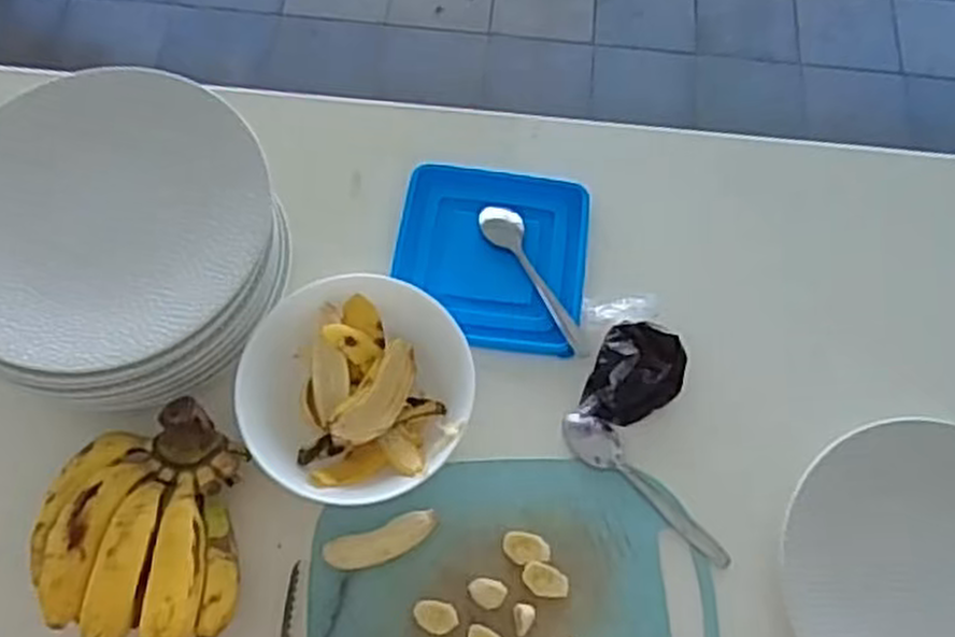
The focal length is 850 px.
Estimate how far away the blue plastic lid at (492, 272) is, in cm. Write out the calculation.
Opposite edges: (390, 262), (587, 262)
Real size parallel to the image plane ~ 14.4 cm
Size in pixels = 587 - 390 = 197 px
Distance from the camera = focal length * real size / size in pixels = 850 * 14.4 / 197 = 62.1 cm
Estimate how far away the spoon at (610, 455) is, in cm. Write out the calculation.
Opposite edges: (561, 425), (729, 555)
Real size parallel to the image plane ~ 14.1 cm
Size in pixels = sqrt((729 - 561)**2 + (555 - 425)**2) = 212 px
Distance from the camera = focal length * real size / size in pixels = 850 * 14.1 / 212 = 56.5 cm
